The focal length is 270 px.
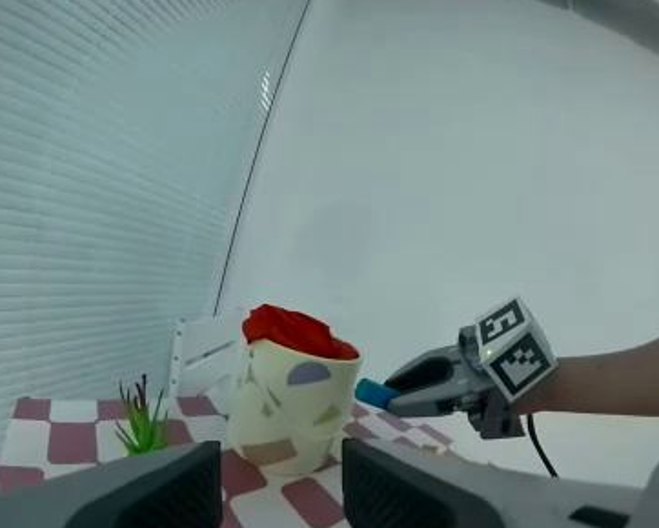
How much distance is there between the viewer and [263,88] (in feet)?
2.572

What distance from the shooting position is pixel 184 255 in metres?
0.633

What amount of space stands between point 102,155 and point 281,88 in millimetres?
638

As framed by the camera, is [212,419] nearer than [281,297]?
Yes

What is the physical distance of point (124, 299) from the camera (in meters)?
0.475

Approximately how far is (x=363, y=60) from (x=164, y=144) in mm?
902

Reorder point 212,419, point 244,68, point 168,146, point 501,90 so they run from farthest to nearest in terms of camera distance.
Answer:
point 501,90 → point 244,68 → point 168,146 → point 212,419

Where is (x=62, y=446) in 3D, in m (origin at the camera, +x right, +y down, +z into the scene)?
(-0.314, 0.209, 0.187)

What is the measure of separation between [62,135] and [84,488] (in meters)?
0.511

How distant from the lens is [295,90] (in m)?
0.973

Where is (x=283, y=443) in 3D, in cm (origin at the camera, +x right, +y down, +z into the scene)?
(-5.5, 23.2, 30.5)

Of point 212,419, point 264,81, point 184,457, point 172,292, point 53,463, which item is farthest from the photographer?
point 264,81

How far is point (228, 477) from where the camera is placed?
0.869 ft

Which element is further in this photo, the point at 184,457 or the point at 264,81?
the point at 264,81

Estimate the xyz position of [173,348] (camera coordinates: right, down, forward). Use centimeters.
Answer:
(-35.7, 18.9, 54.6)

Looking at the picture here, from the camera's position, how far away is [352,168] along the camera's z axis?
3.282 feet

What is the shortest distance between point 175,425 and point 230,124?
0.724 meters

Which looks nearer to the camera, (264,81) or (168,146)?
(168,146)

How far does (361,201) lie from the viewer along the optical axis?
97.9 centimetres

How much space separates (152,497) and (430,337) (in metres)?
0.908

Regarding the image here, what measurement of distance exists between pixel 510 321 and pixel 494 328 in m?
0.021

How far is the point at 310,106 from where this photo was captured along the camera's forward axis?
3.519ft

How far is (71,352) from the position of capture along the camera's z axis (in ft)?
1.180
